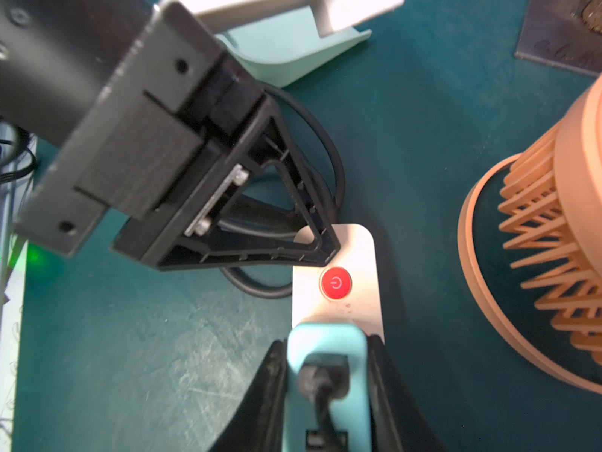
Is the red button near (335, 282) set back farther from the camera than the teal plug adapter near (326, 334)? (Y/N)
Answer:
Y
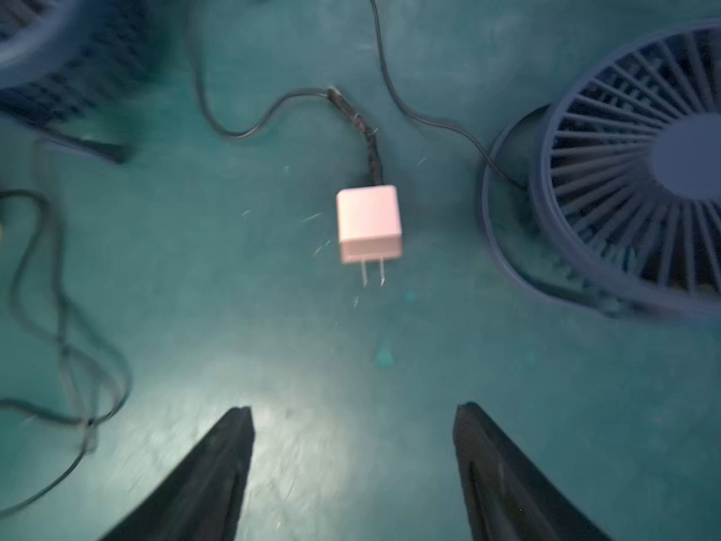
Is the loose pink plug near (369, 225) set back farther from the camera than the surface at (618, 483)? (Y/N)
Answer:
N
